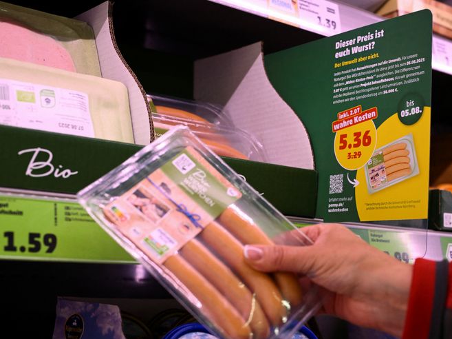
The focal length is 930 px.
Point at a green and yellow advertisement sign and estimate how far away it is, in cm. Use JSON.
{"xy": [365, 116], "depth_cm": 126.3}
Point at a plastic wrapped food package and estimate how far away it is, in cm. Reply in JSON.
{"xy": [215, 136], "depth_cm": 132.2}
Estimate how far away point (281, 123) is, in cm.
135.1
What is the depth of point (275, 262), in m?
0.984
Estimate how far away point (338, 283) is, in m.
1.041
